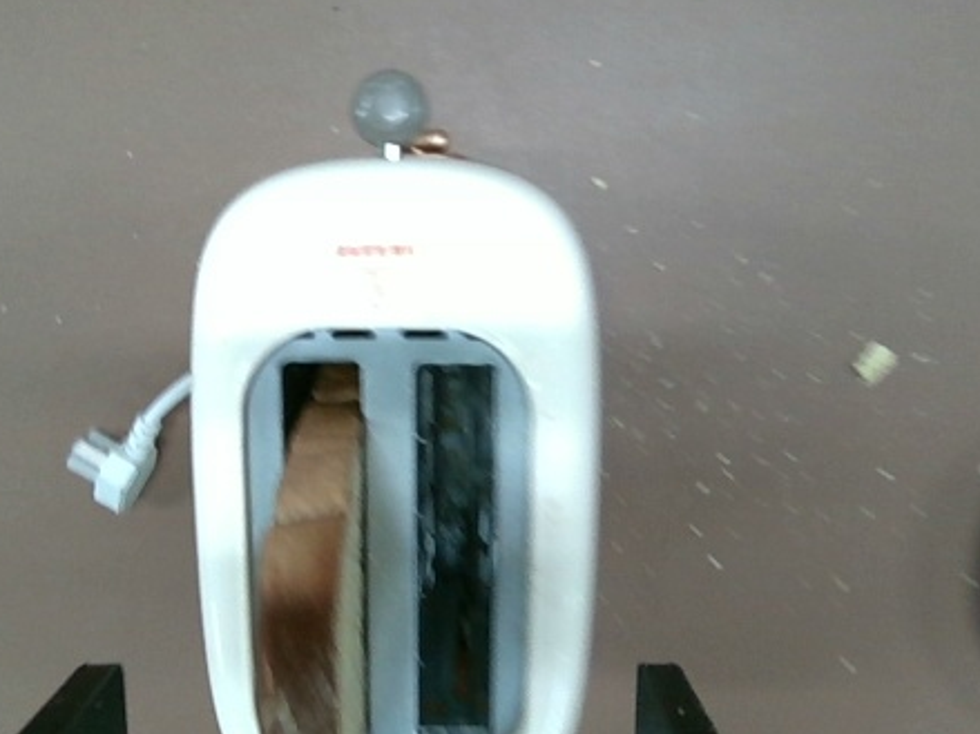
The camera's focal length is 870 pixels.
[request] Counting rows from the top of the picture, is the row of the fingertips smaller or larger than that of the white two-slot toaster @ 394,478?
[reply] larger
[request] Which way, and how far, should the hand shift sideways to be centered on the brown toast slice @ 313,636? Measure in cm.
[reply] left by 1.9
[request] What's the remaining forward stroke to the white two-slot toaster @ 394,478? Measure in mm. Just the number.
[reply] 113
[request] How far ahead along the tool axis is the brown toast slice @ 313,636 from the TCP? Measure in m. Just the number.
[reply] 0.037
